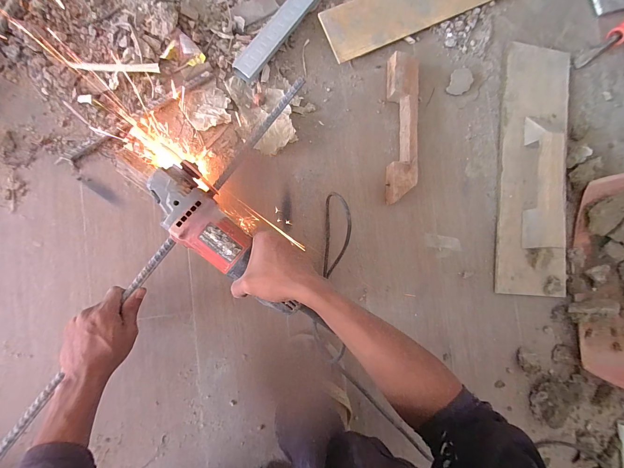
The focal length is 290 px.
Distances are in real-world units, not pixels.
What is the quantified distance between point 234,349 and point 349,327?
0.25 metres

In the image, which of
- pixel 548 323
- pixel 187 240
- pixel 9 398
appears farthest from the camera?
pixel 548 323

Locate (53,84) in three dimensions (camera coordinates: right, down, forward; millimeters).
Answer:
(-396, -228, 438)

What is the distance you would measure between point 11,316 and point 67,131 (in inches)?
11.23

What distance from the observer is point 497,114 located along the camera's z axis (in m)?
0.57

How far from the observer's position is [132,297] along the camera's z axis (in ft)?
1.26

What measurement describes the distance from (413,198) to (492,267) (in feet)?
0.69

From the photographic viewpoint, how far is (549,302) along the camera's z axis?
0.56 metres

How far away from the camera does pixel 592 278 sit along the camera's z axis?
55.7cm

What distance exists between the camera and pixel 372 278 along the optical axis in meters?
0.51

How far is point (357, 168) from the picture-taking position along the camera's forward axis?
51.9 cm

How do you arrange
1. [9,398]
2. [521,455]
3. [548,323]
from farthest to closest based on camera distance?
[548,323], [9,398], [521,455]

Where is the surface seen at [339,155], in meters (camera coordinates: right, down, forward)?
(0.050, -0.142, 0.517)

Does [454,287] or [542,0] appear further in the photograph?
[542,0]

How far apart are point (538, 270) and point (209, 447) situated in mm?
668

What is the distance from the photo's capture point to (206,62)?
47.8 cm

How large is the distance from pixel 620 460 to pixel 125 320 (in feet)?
3.10

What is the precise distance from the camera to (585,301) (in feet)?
1.83

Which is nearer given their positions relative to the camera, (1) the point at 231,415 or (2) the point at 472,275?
(1) the point at 231,415

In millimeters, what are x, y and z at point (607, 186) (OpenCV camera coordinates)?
(572, -91, 551)

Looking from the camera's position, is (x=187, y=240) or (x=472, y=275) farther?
(x=472, y=275)

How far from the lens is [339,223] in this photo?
0.50m

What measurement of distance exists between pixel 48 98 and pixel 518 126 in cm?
82.6
